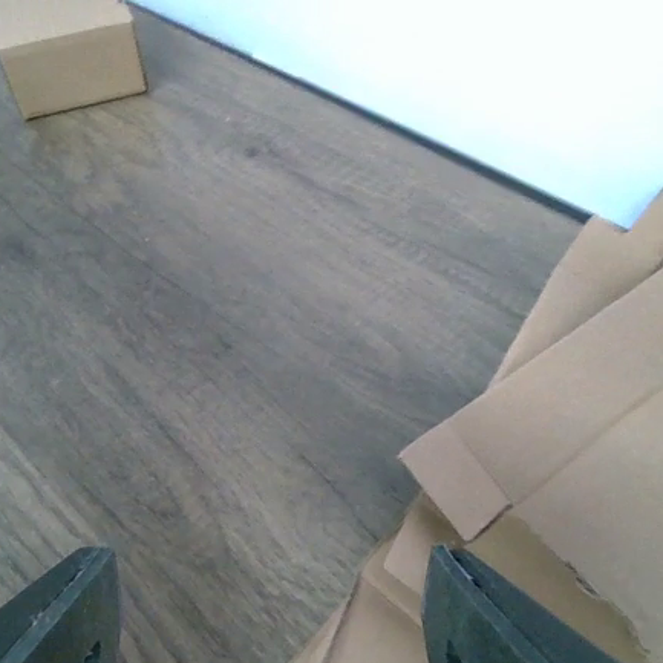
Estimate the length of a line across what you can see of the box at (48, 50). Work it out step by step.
True span ~ 10.7 cm
Edges: (1, 61), (133, 31)
Apparent span = sqrt((133 - 1)**2 + (61 - 31)**2) = 135 px
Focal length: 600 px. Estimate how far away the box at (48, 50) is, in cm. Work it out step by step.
Distance from the camera = focal length * true span / apparent span = 600 * 10.7 / 135 = 47.6 cm
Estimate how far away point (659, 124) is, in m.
0.362
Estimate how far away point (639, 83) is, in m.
0.356
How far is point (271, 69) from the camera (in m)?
0.567
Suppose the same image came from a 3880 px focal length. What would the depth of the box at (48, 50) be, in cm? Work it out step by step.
Distance from the camera = focal length * true span / apparent span = 3880 * 10.7 / 135 = 307.5 cm
